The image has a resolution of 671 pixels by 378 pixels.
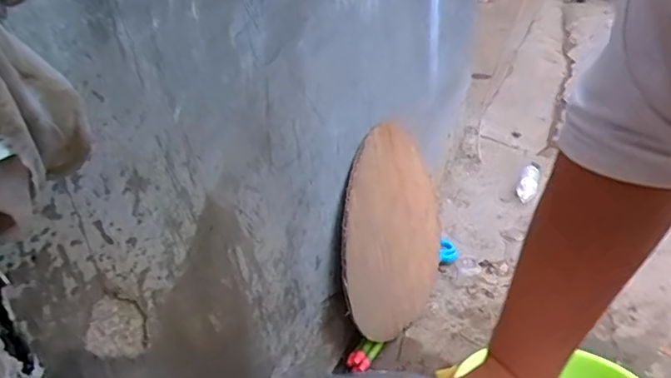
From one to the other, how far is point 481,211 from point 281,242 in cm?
103.7

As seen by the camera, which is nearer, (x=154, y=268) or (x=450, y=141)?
(x=154, y=268)

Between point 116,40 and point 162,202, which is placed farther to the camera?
point 162,202

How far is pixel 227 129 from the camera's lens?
66.8cm

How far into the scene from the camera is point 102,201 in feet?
1.641

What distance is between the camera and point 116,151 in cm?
50.3

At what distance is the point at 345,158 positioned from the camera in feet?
3.363

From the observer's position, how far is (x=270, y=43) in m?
0.721

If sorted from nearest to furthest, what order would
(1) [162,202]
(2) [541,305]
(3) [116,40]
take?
(2) [541,305] < (3) [116,40] < (1) [162,202]

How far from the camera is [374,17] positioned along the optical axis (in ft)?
3.415

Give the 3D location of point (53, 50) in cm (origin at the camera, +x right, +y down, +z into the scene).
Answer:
(-23.6, -11.6, 43.3)

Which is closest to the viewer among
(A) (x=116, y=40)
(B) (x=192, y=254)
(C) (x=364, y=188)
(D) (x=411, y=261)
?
(A) (x=116, y=40)

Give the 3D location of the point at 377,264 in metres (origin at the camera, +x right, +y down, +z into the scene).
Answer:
(0.094, 0.168, 1.152)

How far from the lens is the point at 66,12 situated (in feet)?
1.438

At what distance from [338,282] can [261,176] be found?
0.394 metres

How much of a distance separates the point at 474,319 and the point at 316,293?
0.506 meters

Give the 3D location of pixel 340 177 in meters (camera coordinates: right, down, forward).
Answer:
(0.009, -0.022, 1.013)

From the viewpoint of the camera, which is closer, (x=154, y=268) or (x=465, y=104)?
(x=154, y=268)

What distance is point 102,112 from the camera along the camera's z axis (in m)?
0.484

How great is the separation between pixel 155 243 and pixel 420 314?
893 millimetres

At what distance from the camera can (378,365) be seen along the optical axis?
1.169 m

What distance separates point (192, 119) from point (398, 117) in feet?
2.361

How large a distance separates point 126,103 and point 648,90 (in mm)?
441
